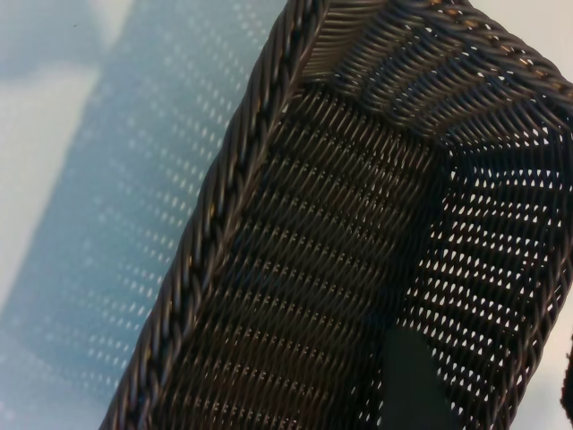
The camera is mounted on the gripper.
Quick one: the spot at pixel (24,370) or the spot at pixel (370,277), which is farther out from the camera?
spot at pixel (370,277)
I'd like the distance from the camera to the spot at pixel (351,221). (in inches) Leave out the unit.
11.3
Measure the straight-line distance from the spot at pixel (160,234) to the spot at pixel (341,117). (in inches) Leave out the unit.
4.9
From the camera, how far is the spot at pixel (300,393), in inches? Leave out the unit.
11.4
Less than 5 in between the lens and the spot at pixel (341,117)? Answer yes or no.
no
How far does the camera sit from the spot at pixel (160,234), in inches? Leave out the unit.
10.3
Find the distance between the spot at pixel (418,116) and the camera. (in inches) Leave out the unit.
11.1
